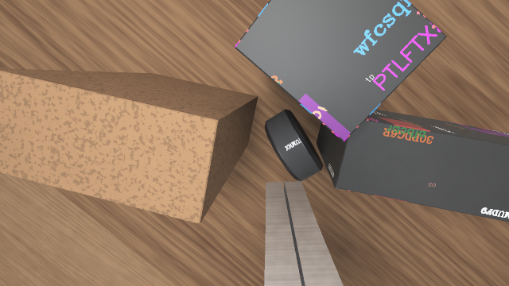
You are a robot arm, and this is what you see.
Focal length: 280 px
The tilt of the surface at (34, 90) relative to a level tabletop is 0°.
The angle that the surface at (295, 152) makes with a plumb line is 89°.
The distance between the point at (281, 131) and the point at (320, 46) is 155 millimetres.
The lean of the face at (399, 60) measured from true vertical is 90°.
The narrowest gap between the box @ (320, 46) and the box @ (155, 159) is 37 millimetres.
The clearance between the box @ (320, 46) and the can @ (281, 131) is 20 millimetres.
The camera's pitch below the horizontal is 75°.
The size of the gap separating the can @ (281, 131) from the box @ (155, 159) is 19 millimetres.
